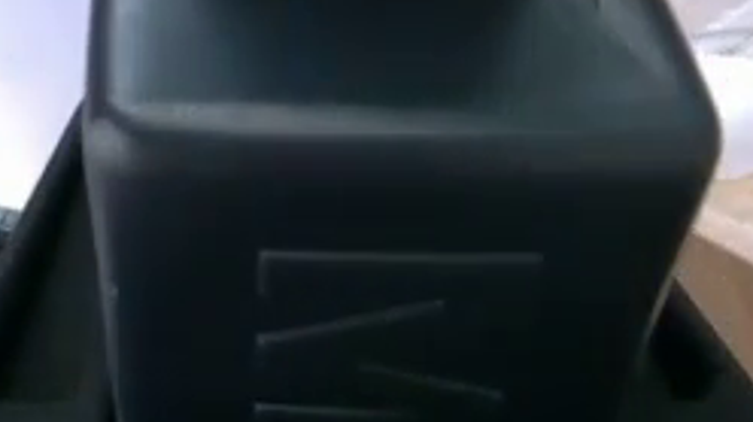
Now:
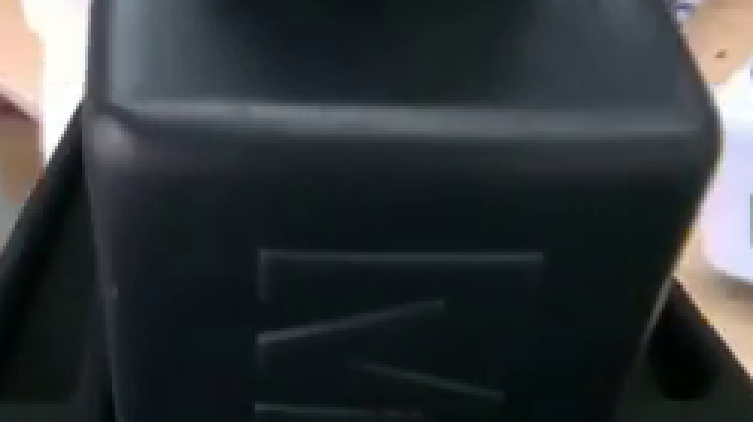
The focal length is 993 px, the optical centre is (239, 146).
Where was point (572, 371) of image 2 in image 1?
on the gripper
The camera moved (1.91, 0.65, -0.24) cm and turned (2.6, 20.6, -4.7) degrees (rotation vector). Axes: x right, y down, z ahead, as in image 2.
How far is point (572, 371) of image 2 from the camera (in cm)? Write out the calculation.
In image 1: it moves with the camera, so can't triangulate
Estimated depth ~ 6.5 cm
